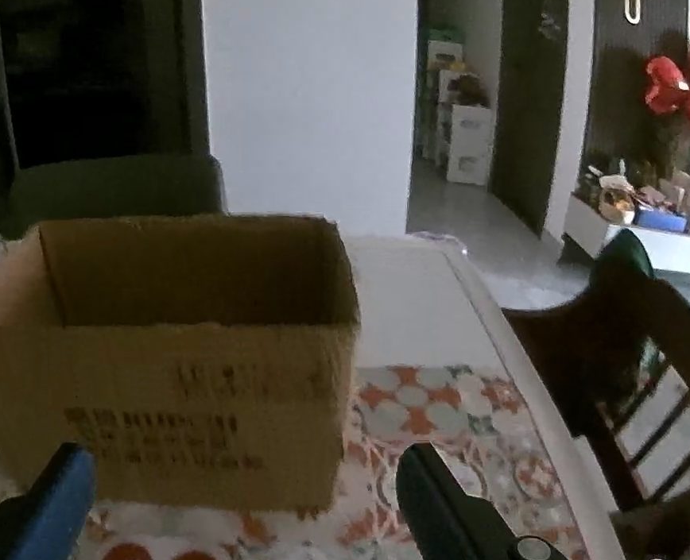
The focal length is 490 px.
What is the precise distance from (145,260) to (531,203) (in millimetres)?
2948

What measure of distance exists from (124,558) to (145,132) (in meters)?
1.511

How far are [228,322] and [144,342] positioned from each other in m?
0.165

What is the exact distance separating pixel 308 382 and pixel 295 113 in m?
1.232

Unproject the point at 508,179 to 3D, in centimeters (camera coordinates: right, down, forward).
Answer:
(115.3, -69.9, 324.1)

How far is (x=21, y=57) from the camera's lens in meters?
1.267

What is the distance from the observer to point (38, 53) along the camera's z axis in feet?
4.207

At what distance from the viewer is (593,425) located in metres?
0.555

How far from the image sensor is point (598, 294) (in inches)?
23.74

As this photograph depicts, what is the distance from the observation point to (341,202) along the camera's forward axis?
1501 millimetres

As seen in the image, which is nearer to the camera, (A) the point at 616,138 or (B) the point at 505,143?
(A) the point at 616,138

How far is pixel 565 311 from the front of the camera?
619 millimetres

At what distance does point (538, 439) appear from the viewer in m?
0.376

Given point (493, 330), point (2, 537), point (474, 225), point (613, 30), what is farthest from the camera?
point (474, 225)

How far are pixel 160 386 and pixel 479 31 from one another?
3.909 m

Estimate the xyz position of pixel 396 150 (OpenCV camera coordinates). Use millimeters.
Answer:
(162, -386, 1438)

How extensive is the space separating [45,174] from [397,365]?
620 millimetres

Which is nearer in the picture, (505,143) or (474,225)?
(474,225)

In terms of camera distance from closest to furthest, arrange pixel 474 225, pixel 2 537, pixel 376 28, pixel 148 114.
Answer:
pixel 2 537
pixel 376 28
pixel 148 114
pixel 474 225

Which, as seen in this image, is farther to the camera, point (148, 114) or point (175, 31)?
point (148, 114)

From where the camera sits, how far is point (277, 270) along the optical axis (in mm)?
369

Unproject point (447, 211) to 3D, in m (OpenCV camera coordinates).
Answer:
(0.664, -0.434, 3.067)

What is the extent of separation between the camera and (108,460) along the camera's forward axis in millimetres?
261
